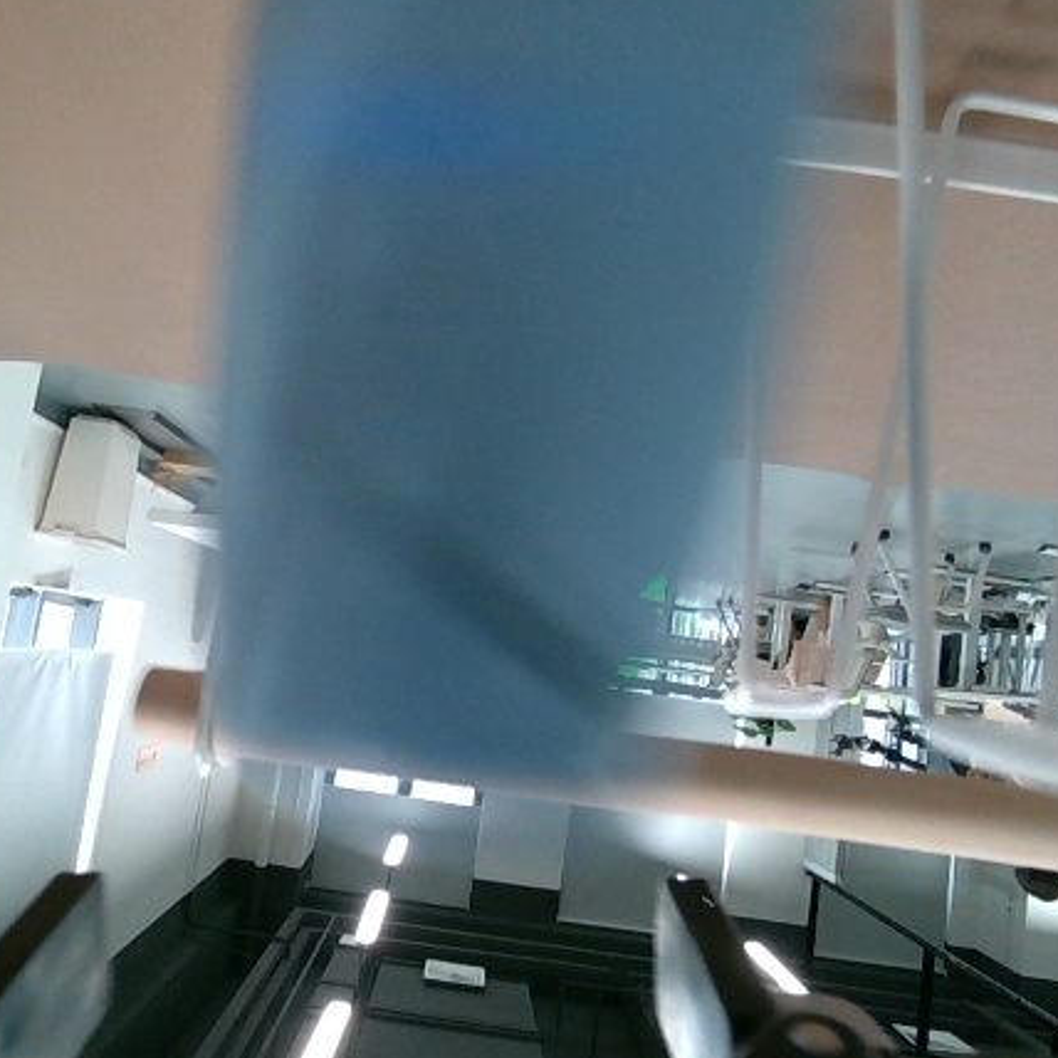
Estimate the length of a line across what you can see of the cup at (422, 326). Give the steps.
Actual size ≈ 6.9 cm
Endpoints: (227, 302), (740, 367)
Size in pixels = √((740 - 227)² + (367 - 302)²) = 517 px
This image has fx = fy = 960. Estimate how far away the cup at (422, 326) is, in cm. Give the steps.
Depth = focal length · actual size / size in pixels = 960 · 6.9 / 517 = 12.8 cm
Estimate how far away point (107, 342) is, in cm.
54.4
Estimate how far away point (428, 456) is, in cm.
12.7
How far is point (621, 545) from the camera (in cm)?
12.8
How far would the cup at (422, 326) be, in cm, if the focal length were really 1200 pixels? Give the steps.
Depth = focal length · actual size / size in pixels = 1200 · 6.9 / 517 = 16.0 cm
